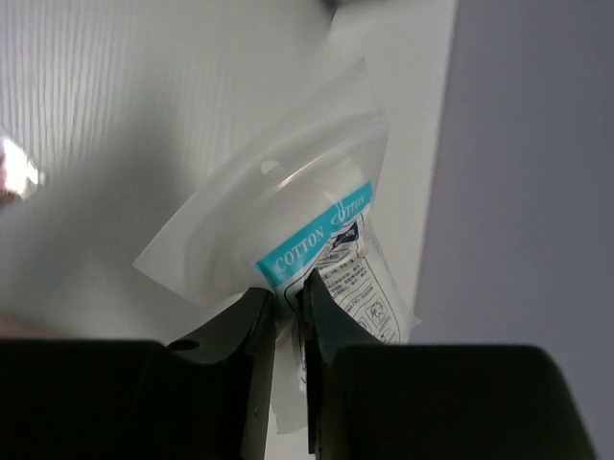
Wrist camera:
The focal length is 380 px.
- I want to know how far the surface at (244, 164) is from the camera.
[A] 7.6 inches
[B] 4.9 inches
- [B] 4.9 inches
- please estimate depth for the surface at (595, 413)
[A] 24.0 inches
[B] 14.4 inches
[C] 40.1 inches
- [B] 14.4 inches
- Estimate how far the surface at (473, 305) lies from the surface at (244, 164) in the physical scene.
[A] 11.3 inches
[B] 8.0 inches
[C] 16.0 inches
[D] 5.7 inches
- [C] 16.0 inches
- How far away from the viewer does the surface at (329, 162) sit?
[A] 5.2 inches
[B] 2.7 inches
[C] 9.9 inches
- [A] 5.2 inches
- Estimate the distance from the camera to the surface at (303, 161).
[A] 5.0 inches
[B] 46.5 inches
[C] 10.5 inches
[D] 22.1 inches
- [A] 5.0 inches
